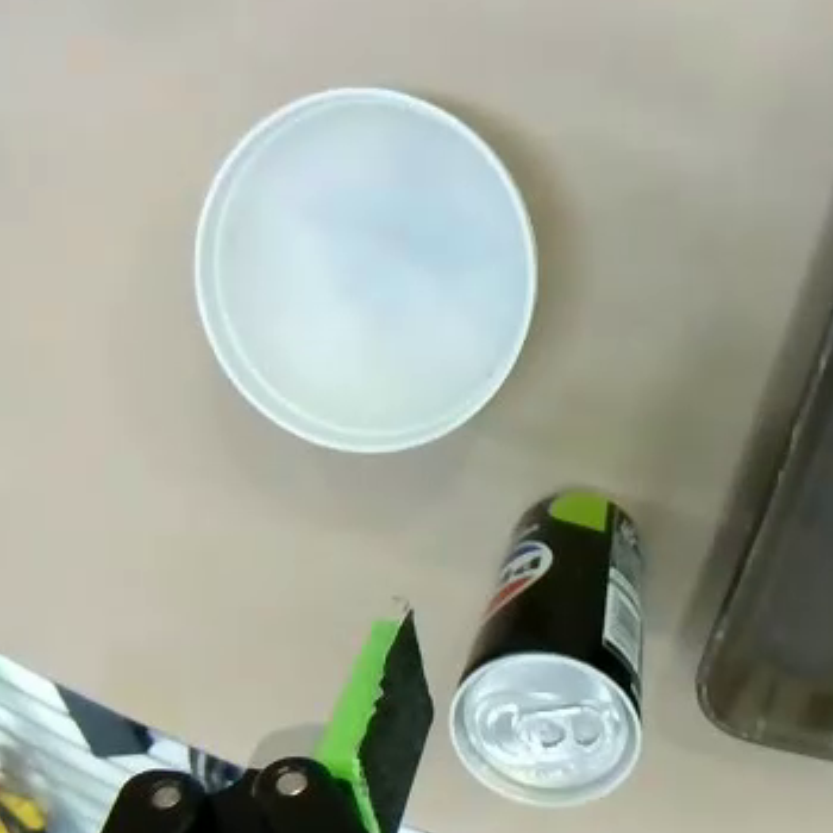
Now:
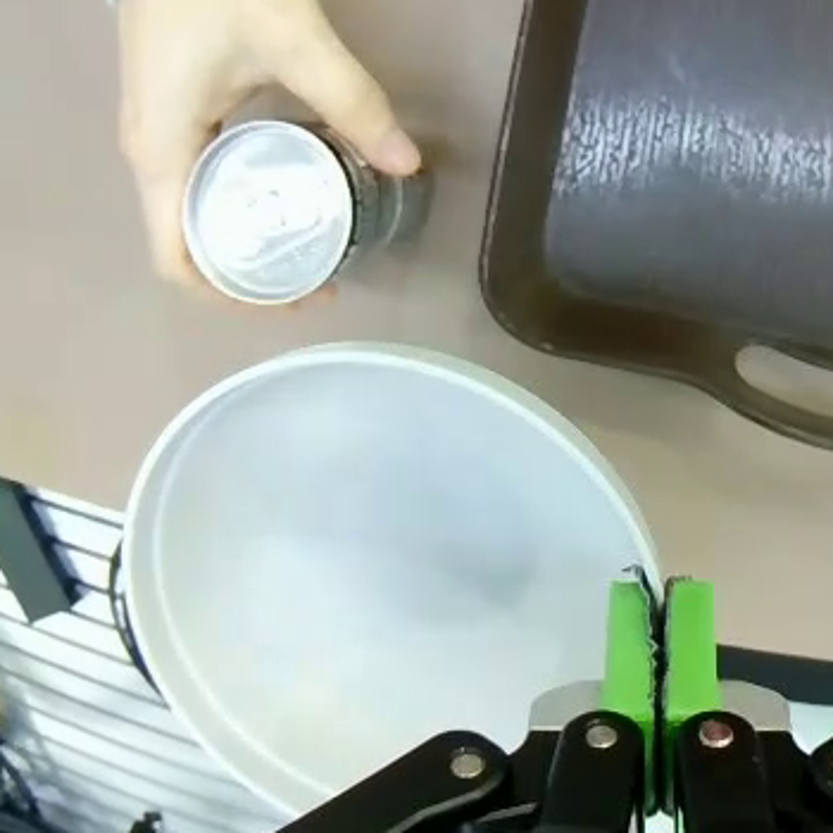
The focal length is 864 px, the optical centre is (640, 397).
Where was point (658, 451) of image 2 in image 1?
[817, 791]
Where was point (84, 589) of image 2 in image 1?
[158, 735]
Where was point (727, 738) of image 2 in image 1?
on the gripper
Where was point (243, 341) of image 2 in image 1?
hidden
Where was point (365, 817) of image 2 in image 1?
on the gripper
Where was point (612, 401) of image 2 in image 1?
[786, 754]
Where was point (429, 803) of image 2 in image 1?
on the gripper
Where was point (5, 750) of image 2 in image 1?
out of view
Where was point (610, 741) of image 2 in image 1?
on the gripper
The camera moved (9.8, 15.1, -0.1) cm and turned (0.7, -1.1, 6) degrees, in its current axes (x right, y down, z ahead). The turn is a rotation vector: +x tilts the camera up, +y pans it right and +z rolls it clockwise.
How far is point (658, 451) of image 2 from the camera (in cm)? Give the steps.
In image 1: (817, 791)
Lens distortion: too large to triangulate
Depth ≈ 35.7 cm
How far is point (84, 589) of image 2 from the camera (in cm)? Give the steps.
In image 1: (158, 735)
Lens distortion: too large to triangulate
Depth ≈ 54.8 cm
